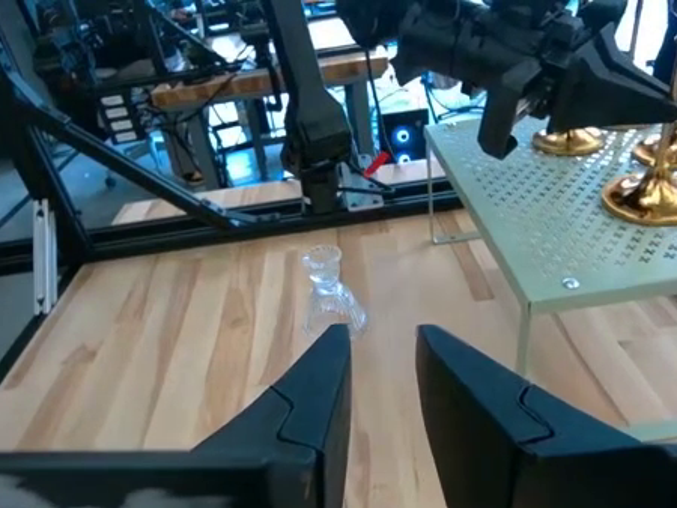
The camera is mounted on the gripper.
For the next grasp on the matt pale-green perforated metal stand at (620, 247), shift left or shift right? Right
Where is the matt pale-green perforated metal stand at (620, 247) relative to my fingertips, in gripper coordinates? Right by 0.170 m; down by 0.044 m; forward by 0.210 m
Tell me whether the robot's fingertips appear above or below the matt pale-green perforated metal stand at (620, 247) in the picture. Below
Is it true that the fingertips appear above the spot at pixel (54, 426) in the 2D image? Yes
